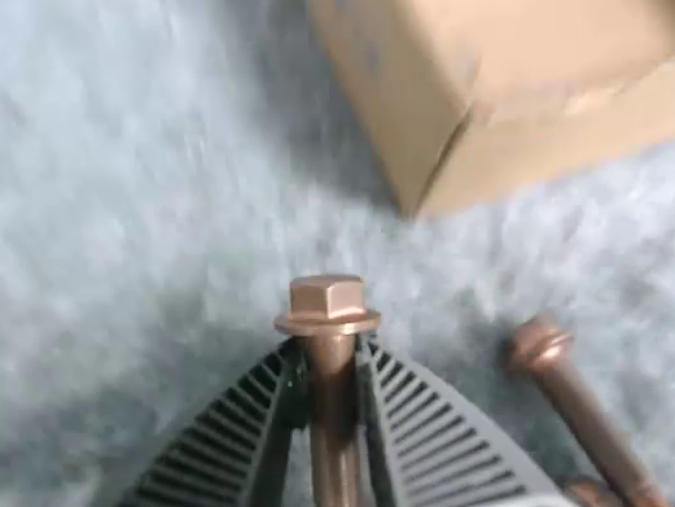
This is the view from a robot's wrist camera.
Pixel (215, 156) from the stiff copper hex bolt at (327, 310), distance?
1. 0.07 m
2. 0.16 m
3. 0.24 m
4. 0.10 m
1.
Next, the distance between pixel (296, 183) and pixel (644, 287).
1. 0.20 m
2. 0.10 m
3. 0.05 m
2.
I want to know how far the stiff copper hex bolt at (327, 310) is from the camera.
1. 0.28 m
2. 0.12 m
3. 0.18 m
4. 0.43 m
2.
